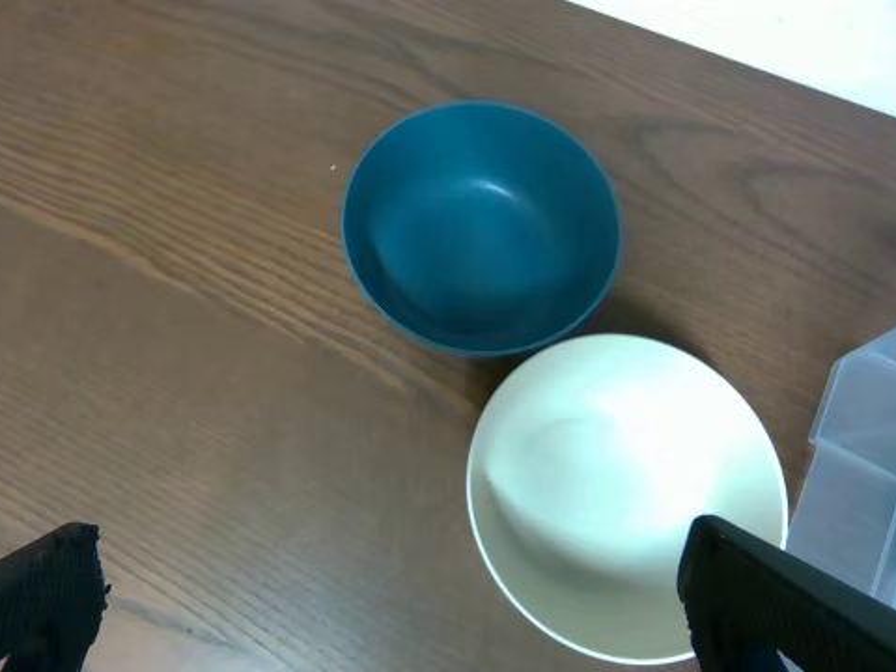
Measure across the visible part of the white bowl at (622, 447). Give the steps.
Actual size ~ 16.7 cm
Edges: (521, 610), (717, 375)
Apparent size = sqrt((717 - 521)**2 + (610 - 375)**2) = 306 px
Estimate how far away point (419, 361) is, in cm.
40.4
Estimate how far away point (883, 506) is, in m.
0.29
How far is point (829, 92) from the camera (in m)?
0.46
